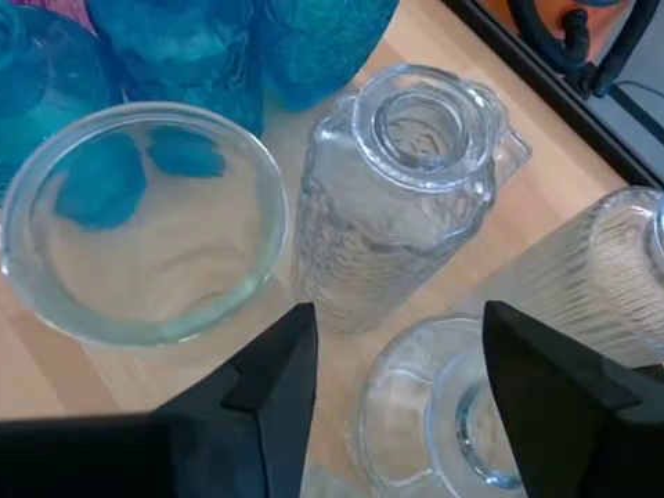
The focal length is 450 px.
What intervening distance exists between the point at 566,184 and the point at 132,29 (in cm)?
41.6

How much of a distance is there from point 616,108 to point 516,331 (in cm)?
200.4

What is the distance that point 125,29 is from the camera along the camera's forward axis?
6.85 inches

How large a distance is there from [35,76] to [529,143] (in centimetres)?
43.3

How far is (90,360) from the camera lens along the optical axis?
1.121ft

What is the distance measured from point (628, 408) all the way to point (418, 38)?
0.505m

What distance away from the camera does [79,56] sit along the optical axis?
171mm

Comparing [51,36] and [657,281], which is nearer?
[657,281]

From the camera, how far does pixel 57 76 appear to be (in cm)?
16.3

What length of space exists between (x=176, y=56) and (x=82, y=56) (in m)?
0.033

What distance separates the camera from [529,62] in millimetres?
481

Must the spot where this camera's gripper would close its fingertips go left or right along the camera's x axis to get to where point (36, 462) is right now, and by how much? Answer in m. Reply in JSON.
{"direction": "left", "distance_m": 0.042}

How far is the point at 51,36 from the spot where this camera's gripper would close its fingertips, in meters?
0.157

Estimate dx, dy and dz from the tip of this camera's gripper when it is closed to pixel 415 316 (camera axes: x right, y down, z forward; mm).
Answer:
(53, 39, 273)

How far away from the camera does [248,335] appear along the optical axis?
0.360m

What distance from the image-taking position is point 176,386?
13.45 inches

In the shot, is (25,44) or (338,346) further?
(338,346)

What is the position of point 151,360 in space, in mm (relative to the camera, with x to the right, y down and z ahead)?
(-134, 83, 346)

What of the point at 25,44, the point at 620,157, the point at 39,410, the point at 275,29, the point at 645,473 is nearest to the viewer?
the point at 645,473

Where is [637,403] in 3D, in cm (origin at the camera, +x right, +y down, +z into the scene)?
(4.1, 2.1, 5.7)

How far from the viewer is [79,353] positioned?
34.2 cm

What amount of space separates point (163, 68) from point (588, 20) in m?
1.498

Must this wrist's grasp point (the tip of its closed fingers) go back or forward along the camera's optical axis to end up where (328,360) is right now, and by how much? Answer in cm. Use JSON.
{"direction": "forward", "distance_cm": 25.4}

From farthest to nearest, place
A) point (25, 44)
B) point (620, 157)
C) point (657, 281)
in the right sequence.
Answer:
point (620, 157) > point (25, 44) > point (657, 281)

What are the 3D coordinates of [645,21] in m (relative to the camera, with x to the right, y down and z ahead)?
(0.916, -0.665, 1.239)

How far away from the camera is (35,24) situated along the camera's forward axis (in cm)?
15.8

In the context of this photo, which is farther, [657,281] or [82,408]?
[82,408]
